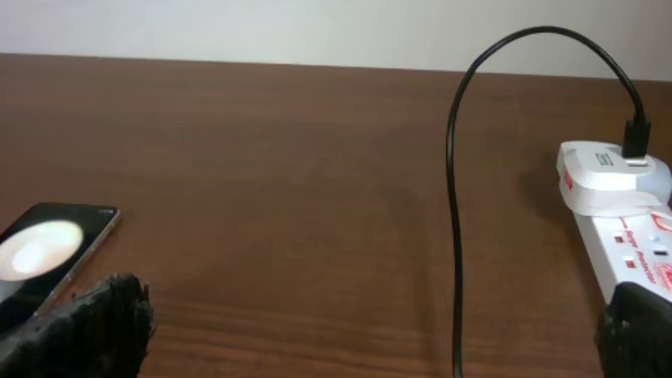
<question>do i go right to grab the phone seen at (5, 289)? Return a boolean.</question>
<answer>False</answer>
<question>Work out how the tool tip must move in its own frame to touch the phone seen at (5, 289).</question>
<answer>Left by 0.237 metres / down by 0.148 metres / forward by 0.158 metres</answer>
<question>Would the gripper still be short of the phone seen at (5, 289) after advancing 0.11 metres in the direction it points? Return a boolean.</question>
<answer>True</answer>
